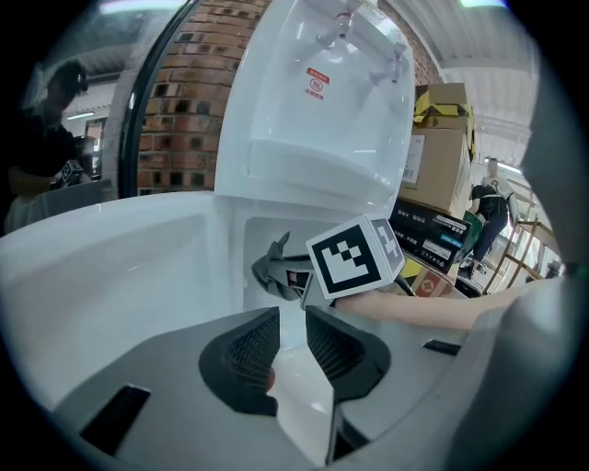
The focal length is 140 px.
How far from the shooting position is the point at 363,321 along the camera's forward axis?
0.239ft

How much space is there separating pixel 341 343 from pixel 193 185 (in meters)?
0.529

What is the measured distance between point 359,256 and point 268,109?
0.536ft

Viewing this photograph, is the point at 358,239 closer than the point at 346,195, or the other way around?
the point at 358,239

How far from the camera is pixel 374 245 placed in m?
0.105

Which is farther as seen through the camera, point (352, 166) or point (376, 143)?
point (376, 143)

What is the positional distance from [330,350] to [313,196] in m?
0.139

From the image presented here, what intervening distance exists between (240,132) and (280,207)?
94 millimetres

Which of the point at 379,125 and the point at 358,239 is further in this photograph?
the point at 379,125

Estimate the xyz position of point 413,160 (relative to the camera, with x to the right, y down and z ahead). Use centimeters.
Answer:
(32.4, -20.0, 28.7)

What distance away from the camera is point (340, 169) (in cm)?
12.7

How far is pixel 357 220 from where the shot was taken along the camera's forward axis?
11.3 centimetres

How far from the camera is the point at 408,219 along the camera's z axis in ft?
1.192

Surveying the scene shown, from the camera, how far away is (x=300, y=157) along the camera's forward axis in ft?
0.370

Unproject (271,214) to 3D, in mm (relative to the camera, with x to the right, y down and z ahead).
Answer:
(-30, -23, 174)

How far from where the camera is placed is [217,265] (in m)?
0.150

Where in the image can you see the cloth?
[261, 270]

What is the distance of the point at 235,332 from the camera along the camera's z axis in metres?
0.062
